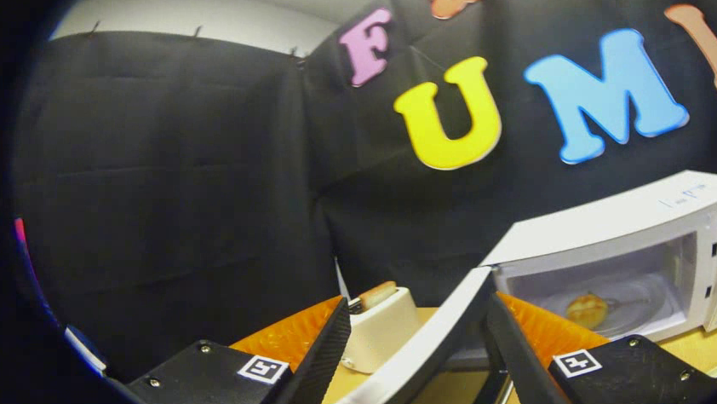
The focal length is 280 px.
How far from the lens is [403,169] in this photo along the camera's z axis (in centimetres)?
81.6

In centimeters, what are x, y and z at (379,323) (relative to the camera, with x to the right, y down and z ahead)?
(2.9, 26.7, 49.0)

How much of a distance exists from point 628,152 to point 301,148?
3.633 feet

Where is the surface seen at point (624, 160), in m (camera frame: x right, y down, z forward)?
(0.548, -0.095, 0.380)

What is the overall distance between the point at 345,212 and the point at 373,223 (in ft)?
0.456

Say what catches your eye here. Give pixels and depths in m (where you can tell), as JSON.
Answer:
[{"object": "orange mat", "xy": [292, 337], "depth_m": 0.107}, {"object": "microwave door", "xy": [411, 373]}, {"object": "food", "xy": [587, 308]}, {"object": "white microwave", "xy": [637, 246], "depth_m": 0.189}, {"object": "cream toaster", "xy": [379, 326], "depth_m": 0.487}, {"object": "pale turntable plate", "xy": [633, 310], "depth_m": 0.254}]

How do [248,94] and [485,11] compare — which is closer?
[485,11]

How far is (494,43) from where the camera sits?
569mm

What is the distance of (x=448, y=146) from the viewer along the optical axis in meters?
0.704

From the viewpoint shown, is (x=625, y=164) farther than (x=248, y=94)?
No

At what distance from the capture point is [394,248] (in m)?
0.864

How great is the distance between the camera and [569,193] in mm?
488

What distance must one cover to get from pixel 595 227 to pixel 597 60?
0.476m

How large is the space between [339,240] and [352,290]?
0.740ft

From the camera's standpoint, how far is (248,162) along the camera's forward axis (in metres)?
0.990

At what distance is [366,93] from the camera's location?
921mm

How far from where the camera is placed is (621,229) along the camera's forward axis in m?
0.220

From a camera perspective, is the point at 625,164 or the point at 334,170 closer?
the point at 625,164
